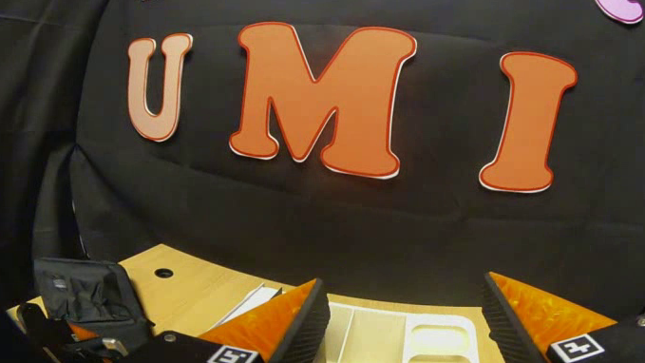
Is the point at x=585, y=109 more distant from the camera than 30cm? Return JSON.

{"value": true}

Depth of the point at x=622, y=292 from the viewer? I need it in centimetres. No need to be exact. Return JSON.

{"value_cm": 49}

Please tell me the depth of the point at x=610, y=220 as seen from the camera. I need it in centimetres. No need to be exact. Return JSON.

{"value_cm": 45}

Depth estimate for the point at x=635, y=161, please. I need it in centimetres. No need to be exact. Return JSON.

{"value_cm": 39}

